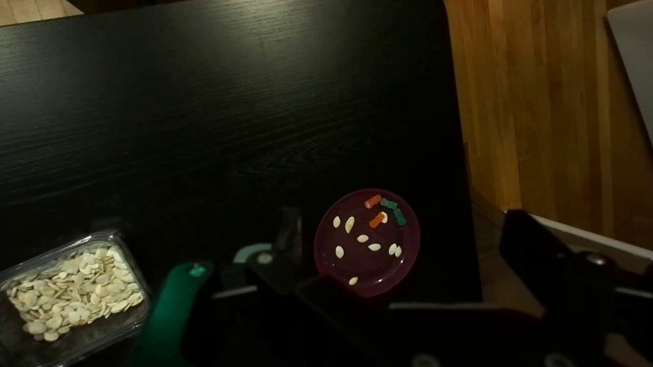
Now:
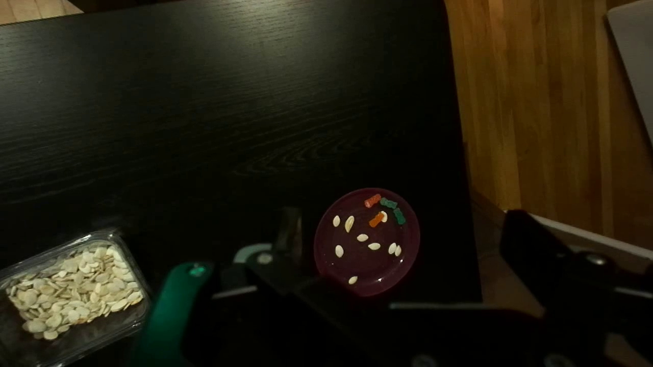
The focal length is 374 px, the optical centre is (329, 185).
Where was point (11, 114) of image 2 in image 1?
[12, 116]
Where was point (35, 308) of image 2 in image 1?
[36, 309]
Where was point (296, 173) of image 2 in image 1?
[296, 174]
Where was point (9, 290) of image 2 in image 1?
[9, 292]
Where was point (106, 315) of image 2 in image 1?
[106, 316]
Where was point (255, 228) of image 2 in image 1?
[256, 228]
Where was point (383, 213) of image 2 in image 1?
[384, 214]
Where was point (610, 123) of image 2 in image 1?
[610, 123]
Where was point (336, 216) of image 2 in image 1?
[337, 217]
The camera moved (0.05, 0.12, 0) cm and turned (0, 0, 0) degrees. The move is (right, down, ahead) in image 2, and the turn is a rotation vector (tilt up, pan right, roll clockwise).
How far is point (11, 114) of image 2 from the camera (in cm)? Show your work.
In image 1: (12, 116)
Lens distortion: small
Corrected for the turn = (12, 116) rotated by (0, 0, 0) degrees = (12, 116)
Parallax in y = 116 − 114 = 2 px, too small to triangulate
Depth ≈ 47.3 cm
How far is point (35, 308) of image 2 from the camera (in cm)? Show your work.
In image 1: (36, 309)
Lens distortion: small
Corrected for the turn = (36, 309) rotated by (0, 0, 0) degrees = (36, 309)
Parallax in x = 36 − 35 = 1 px, too small to triangulate
Depth ≈ 49.5 cm
